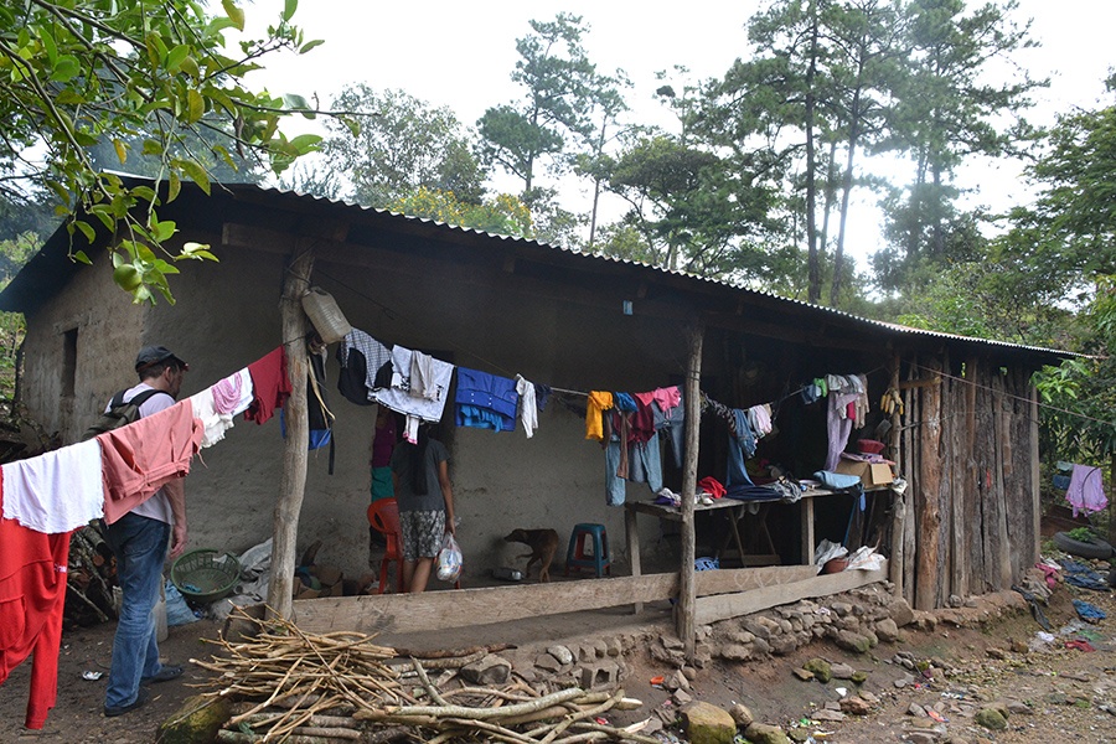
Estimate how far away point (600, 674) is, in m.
5.387
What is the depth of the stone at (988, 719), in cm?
596.1
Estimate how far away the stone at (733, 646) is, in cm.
621.9
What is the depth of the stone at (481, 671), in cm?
464.8
